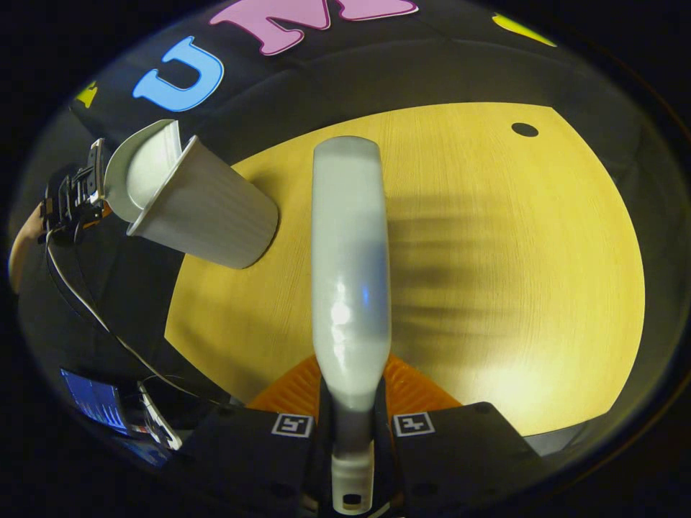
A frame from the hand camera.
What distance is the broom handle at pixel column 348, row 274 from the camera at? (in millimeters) Approx. 97 millimeters.
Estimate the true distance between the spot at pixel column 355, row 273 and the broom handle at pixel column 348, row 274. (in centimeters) Approx. 0.3 centimeters.
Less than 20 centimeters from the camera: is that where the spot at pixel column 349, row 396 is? Yes.
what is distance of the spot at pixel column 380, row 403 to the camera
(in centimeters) Approx. 8.2 centimeters.
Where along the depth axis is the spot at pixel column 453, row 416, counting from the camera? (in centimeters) Approx. 5.9 centimeters.
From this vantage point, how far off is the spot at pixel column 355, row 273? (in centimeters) Approx. 9.7 centimeters.
